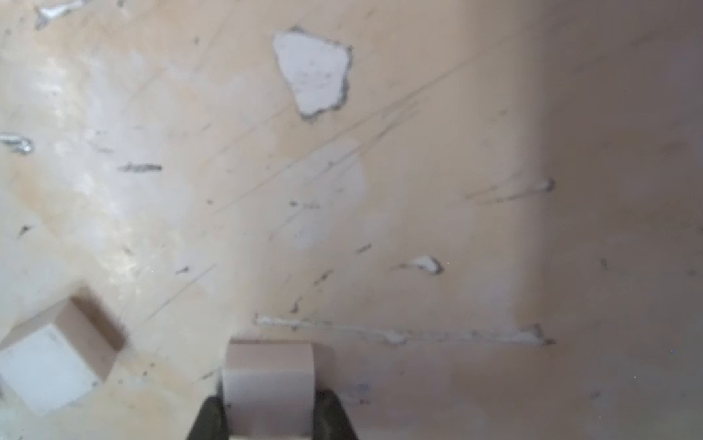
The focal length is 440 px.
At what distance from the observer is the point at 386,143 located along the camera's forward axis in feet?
0.25

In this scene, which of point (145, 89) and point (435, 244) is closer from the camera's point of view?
point (145, 89)

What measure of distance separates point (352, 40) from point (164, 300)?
0.06 m

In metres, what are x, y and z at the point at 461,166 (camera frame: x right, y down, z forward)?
(0.018, -0.009, 0.079)

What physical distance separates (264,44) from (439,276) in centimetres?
5.1

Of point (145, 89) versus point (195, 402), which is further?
point (195, 402)

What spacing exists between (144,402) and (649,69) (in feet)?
0.36

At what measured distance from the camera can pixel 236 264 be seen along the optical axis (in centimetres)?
8.3

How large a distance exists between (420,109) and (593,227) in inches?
1.50

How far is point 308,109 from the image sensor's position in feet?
0.23

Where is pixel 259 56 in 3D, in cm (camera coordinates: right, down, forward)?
(-1.5, -2.4, 6.6)

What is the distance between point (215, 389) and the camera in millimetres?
96

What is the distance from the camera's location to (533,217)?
3.37 inches

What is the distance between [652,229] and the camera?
0.09 meters

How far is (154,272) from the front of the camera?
0.266 feet

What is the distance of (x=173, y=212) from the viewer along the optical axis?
7.6cm
